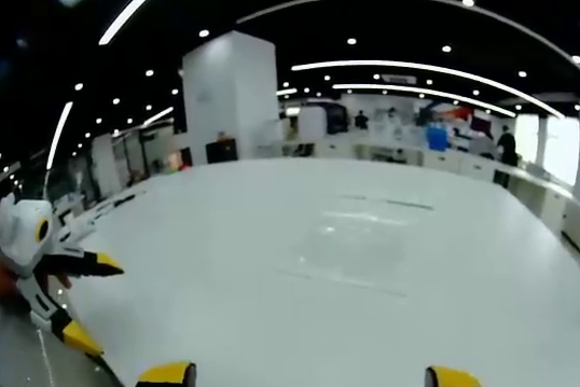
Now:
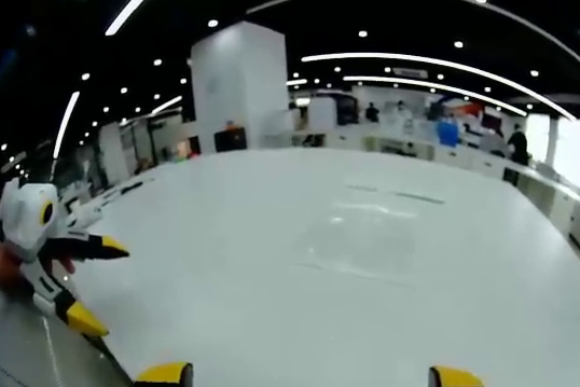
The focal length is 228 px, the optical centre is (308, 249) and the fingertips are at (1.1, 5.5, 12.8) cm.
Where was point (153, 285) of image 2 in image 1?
[147, 298]
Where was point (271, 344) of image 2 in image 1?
[264, 353]
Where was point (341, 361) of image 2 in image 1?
[333, 368]
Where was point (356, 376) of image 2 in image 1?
[349, 383]
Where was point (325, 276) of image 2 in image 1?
[316, 285]
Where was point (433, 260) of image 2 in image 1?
[425, 266]
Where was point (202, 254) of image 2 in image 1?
[194, 268]
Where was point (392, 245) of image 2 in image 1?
[383, 252]
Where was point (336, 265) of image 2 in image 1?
[328, 275]
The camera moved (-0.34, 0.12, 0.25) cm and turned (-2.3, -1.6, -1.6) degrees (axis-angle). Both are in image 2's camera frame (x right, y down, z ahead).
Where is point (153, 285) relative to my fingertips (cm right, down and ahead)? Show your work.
In image 1: (147, 298)
Lens distortion: too large to triangulate
Estimated depth ≈ 25.2 cm
Right of the camera ≈ -20.9 cm
Down from the camera ≈ 4.9 cm
From the fingertips = (right, down, depth) - fingertips = (-20.9, 4.9, 25.2) - (1.1, 5.5, 12.8) = (-22.0, -0.6, 12.4) cm
Between the fingers? no
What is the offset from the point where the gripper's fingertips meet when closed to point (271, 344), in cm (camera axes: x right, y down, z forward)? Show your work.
In image 1: (264, 353)
Lens distortion: small
Corrected for the turn = (264, 353) rotated by (2.3, 1.6, 1.6) degrees = (269, 340)
Parallax in y = 340 - 344 = -4 px, too small to triangulate
Estimated depth ≈ 19.0 cm
Right of the camera ≈ -3.4 cm
Down from the camera ≈ 8.6 cm
From the fingertips = (right, down, depth) - fingertips = (-3.4, 8.6, 19.0) - (1.1, 5.5, 12.8) = (-4.5, 3.1, 6.2) cm
Between the fingers? no
